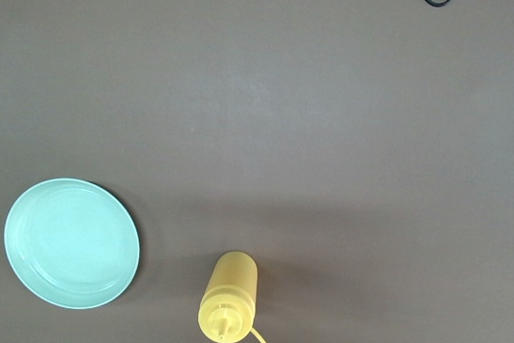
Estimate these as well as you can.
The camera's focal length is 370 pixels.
width (the mint green plate at (70, 238)) ... 0.198 m
the mint green plate at (70, 238) z distance from camera ... 0.547 m
